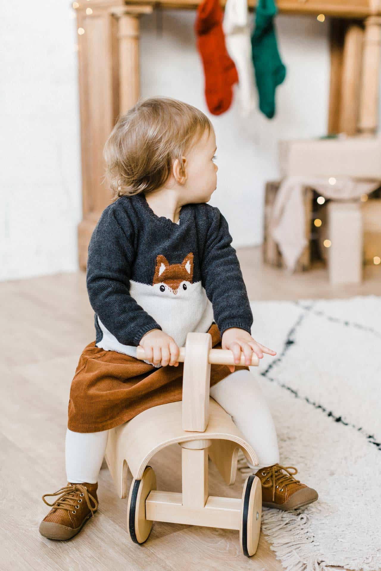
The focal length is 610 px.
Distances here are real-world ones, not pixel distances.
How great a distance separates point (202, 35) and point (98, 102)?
495 millimetres

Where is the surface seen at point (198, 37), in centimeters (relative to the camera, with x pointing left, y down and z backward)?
(-3, -96, -233)

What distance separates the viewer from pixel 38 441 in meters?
1.11

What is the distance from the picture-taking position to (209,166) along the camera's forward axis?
90cm

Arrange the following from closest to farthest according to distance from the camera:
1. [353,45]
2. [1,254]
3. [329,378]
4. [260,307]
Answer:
[329,378] → [260,307] → [1,254] → [353,45]

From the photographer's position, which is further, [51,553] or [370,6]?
[370,6]

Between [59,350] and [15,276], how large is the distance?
843 millimetres

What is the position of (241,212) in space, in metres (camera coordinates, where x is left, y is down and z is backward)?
(-0.24, -0.34, -2.86)

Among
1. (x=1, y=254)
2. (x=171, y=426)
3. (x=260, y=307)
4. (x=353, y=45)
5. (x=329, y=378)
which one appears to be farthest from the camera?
(x=353, y=45)

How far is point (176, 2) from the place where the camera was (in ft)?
7.20

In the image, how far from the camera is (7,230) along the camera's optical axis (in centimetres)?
225

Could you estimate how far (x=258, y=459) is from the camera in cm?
90

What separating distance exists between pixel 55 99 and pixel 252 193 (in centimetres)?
105

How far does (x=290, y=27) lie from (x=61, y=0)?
1128 millimetres

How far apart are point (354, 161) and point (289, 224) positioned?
340 millimetres

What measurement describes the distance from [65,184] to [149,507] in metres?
1.74

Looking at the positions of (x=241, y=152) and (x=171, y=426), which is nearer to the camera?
(x=171, y=426)

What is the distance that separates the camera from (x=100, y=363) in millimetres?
864

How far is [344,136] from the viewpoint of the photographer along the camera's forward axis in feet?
8.73

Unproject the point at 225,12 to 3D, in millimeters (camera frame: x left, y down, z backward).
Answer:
(-133, -1050, -2324)

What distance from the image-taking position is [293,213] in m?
2.35

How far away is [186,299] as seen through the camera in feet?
2.96
